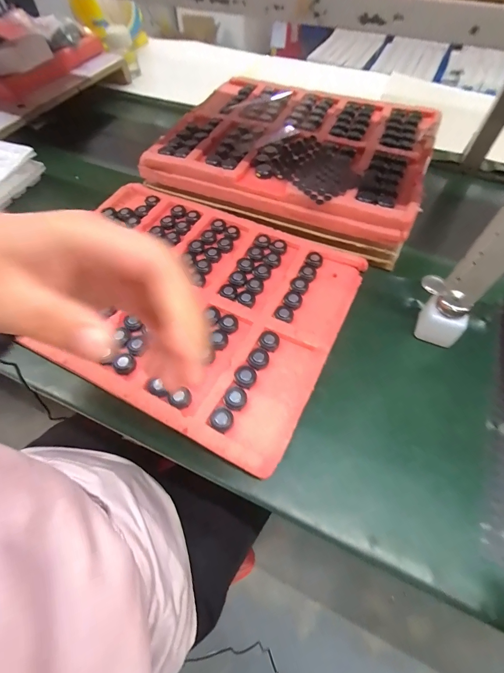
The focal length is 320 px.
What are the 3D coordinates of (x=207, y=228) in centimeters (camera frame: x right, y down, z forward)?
(-8.1, -19.8, 58.2)

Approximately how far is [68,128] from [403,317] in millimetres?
1053

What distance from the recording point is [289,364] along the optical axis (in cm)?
44.2

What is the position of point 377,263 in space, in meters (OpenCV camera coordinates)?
(0.218, -0.127, 0.554)

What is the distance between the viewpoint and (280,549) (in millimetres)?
1002

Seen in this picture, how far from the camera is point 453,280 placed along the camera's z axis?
460 millimetres

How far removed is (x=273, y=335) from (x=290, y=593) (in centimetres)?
86.3

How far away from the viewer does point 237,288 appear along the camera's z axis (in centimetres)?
51.2

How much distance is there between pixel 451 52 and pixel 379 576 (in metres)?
2.555

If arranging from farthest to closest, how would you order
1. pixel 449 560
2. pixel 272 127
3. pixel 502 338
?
pixel 272 127, pixel 502 338, pixel 449 560

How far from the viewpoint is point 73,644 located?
0.691 ft

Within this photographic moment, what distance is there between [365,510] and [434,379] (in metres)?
0.202

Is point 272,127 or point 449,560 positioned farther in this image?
point 272,127

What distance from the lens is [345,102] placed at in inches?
26.75

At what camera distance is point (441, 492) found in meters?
0.374

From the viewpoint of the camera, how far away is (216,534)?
0.496 metres

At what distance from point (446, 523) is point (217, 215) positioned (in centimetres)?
57.2

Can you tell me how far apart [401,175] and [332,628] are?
1.121 metres

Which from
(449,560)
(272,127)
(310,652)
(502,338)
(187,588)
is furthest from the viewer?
(310,652)

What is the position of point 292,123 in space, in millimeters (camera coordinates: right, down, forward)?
(81, -425, 635)

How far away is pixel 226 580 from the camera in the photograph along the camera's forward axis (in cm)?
47.7

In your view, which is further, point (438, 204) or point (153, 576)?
point (438, 204)

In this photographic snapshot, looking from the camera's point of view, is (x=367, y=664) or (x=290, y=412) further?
(x=367, y=664)
